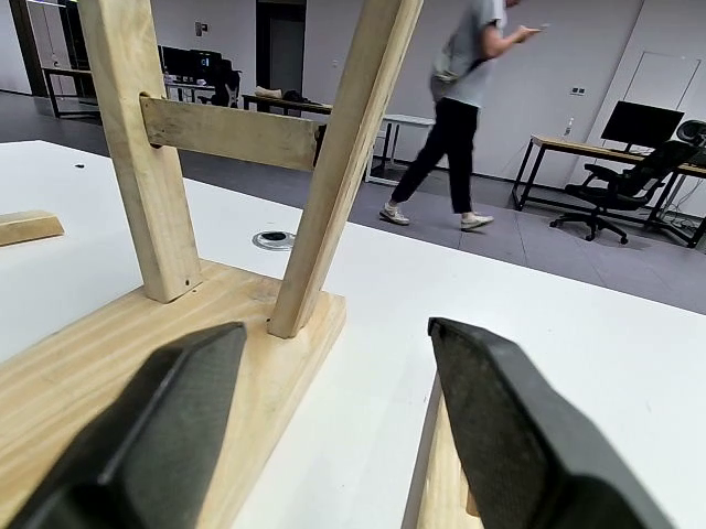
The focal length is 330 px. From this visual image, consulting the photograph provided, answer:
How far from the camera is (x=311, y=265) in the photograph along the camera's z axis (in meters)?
0.194

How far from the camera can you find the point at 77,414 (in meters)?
0.160

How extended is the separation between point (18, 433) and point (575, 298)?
1.392 feet

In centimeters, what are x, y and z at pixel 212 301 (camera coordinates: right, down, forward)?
(-10.0, 0.9, 24.3)

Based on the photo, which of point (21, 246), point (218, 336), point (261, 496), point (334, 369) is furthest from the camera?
point (21, 246)

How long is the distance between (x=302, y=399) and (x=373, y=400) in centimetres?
4.2

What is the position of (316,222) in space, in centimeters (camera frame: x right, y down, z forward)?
(-1.9, -3.7, 18.4)

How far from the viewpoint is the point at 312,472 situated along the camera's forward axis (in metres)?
0.163

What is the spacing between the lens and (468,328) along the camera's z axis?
83mm

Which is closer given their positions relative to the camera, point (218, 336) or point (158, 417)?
point (158, 417)

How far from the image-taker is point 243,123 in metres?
0.182

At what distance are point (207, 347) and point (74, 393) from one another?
147 millimetres

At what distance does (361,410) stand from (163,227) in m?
0.169

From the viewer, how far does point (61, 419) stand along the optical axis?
0.515 feet

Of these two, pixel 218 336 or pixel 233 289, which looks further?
pixel 233 289

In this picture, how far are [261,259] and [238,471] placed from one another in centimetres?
22.2

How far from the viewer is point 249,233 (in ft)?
1.273

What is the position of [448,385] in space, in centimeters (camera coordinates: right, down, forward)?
(2.6, 2.5, 8.7)

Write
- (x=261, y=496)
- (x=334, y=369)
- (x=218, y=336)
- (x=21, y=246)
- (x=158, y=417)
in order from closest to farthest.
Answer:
(x=158, y=417)
(x=218, y=336)
(x=261, y=496)
(x=334, y=369)
(x=21, y=246)

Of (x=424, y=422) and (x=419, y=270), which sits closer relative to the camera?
(x=424, y=422)

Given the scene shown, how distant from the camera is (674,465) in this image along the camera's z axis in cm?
18.5

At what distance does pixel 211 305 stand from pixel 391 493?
16.6 centimetres

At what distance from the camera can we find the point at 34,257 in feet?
0.975
